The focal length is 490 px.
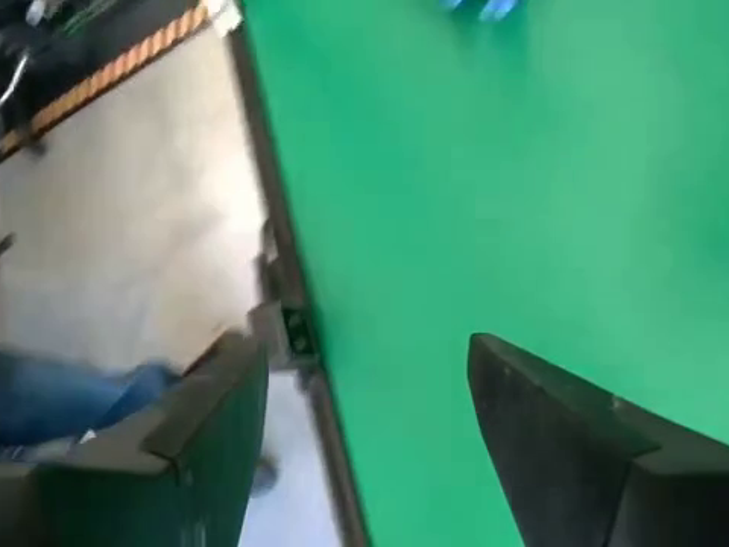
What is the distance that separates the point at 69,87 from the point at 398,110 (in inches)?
79.72

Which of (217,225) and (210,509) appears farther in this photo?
(217,225)

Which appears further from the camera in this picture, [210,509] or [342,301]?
[342,301]

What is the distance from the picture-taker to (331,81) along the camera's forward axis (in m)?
0.416

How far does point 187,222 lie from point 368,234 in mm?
1284

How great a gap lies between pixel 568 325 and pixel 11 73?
2331 mm

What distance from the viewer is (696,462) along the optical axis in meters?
0.058

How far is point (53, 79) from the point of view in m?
1.924

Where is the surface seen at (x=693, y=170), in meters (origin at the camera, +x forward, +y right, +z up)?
(0.308, 0.196, 0.062)

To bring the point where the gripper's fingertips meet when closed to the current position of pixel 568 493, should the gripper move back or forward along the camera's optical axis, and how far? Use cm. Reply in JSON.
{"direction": "back", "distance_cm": 3.2}

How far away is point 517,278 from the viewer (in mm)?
335

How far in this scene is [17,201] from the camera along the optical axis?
1.909m

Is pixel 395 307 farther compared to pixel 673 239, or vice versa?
pixel 395 307

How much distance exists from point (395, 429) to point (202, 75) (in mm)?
1588

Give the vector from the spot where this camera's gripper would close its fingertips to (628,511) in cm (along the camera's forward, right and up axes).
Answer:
(-4.5, 3.1, -1.3)

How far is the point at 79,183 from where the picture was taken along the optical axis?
1767mm

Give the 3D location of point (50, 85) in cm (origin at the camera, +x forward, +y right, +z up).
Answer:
(192.6, -129.9, 77.8)

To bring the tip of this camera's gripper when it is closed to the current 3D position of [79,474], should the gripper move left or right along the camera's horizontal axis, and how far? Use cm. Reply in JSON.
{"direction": "left", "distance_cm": 2.4}

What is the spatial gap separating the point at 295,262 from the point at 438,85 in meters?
0.176

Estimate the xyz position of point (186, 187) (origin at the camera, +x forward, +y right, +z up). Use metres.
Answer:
(1.555, -0.580, 0.279)

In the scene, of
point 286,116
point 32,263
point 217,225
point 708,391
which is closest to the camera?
point 708,391

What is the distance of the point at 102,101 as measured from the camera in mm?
1795

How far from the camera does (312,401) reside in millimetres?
375

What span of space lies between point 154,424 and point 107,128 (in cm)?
201.4

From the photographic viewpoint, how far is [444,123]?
37.2 cm

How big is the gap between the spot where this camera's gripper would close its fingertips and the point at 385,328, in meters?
0.257

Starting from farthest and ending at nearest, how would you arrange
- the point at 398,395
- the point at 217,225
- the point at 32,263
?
the point at 32,263 → the point at 217,225 → the point at 398,395
